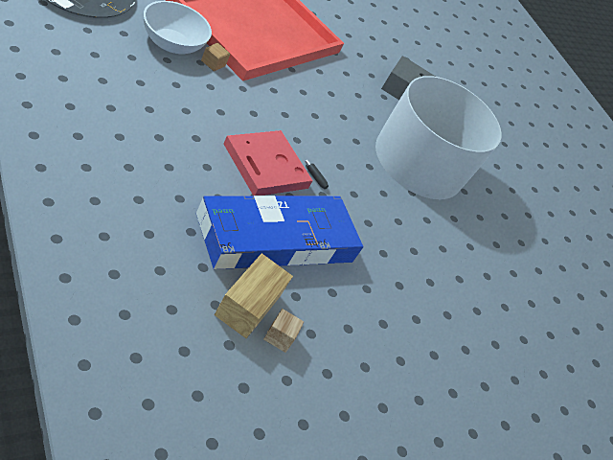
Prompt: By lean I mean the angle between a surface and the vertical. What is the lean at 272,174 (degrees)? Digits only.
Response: 90

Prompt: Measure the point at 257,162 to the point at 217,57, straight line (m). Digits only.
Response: 0.201

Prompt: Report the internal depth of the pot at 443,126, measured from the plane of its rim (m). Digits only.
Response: 0.104

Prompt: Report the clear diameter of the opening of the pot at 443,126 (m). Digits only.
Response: 0.154

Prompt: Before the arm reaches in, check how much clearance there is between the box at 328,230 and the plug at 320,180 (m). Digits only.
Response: 0.039

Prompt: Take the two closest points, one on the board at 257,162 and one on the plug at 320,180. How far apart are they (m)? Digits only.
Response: 0.014

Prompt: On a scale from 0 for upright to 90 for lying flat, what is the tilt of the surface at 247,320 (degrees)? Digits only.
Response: 0

